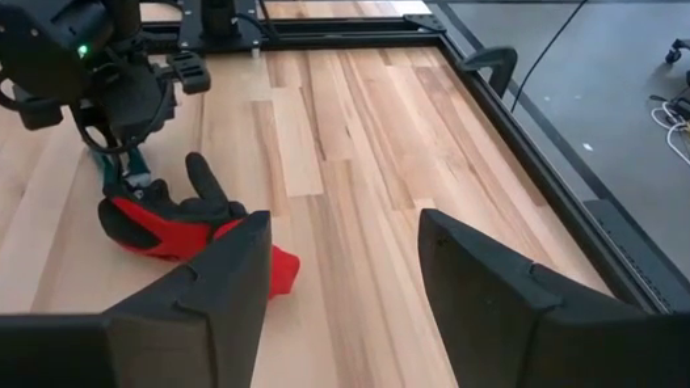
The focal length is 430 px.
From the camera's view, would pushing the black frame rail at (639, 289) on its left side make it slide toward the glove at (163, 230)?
no
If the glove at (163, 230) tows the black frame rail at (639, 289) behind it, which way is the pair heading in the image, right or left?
left
